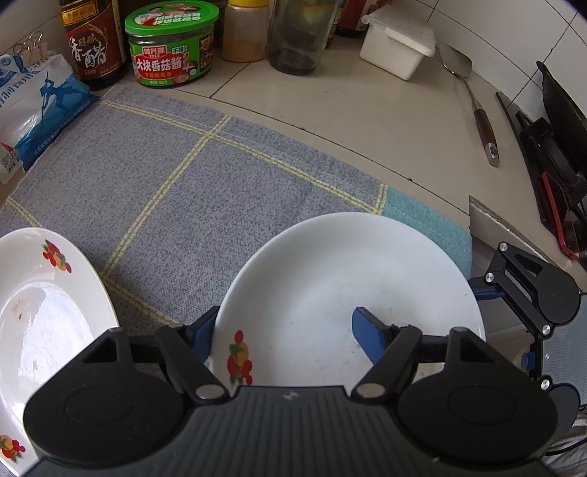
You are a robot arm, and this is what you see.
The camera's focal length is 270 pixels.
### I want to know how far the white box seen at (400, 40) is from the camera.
27.4 centimeters

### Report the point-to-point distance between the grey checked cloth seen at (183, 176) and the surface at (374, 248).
15.0 centimeters

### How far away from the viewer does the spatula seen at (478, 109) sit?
33.7 centimeters

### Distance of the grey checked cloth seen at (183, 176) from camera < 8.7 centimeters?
no

